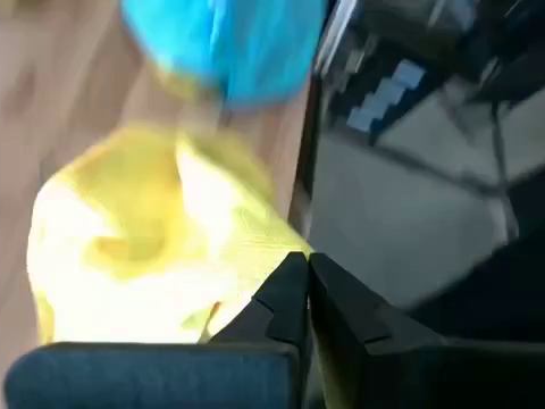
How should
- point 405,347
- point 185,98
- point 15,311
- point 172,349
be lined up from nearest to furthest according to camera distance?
point 172,349 < point 405,347 < point 15,311 < point 185,98

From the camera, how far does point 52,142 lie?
310 mm

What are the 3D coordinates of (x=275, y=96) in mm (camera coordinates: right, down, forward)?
(3, -121, 413)

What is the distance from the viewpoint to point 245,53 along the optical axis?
0.36 m

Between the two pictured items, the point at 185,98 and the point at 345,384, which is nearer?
the point at 345,384

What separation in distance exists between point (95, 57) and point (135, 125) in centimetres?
8.0

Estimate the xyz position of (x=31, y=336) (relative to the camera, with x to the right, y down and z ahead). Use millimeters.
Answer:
(-171, 94, 258)

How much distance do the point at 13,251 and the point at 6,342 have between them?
0.06 m

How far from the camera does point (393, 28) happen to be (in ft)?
1.78

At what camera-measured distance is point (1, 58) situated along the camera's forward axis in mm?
318

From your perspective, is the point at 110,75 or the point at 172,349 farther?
the point at 110,75

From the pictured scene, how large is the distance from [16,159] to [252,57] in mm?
226

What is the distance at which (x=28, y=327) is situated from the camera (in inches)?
10.21

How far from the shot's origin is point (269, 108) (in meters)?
0.41

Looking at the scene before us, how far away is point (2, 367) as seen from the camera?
246 mm

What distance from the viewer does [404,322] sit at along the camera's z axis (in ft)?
0.21

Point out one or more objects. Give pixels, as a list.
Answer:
- yellow cloth (137, 245)

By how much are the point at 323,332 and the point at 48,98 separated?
1.109ft
